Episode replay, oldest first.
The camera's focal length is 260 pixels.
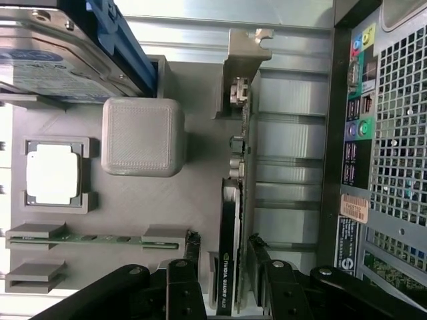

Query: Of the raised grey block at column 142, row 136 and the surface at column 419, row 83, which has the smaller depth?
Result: raised grey block at column 142, row 136
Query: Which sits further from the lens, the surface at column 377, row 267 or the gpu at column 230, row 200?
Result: surface at column 377, row 267
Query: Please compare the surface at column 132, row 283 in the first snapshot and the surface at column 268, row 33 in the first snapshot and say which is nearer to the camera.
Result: surface at column 132, row 283 in the first snapshot
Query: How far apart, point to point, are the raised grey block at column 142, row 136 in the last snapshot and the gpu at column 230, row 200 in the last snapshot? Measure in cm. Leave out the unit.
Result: 8.4
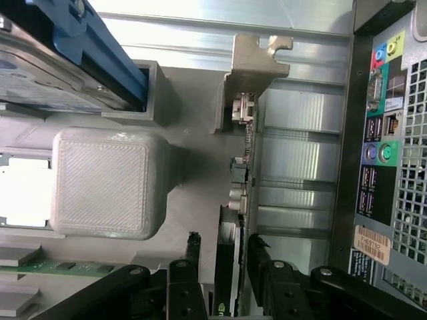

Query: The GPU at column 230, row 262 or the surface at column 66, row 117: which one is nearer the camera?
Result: GPU at column 230, row 262
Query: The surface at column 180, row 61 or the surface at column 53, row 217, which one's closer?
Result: surface at column 53, row 217
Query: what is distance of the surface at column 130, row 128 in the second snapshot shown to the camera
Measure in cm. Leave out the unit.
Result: 20.3
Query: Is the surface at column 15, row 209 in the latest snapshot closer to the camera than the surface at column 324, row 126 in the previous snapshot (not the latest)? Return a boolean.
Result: true
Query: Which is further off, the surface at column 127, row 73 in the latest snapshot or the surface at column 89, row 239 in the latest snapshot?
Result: surface at column 89, row 239 in the latest snapshot
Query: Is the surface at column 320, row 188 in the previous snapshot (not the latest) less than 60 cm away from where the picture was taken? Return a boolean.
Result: true
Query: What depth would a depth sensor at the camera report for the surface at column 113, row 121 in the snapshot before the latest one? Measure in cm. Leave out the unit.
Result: 9.4
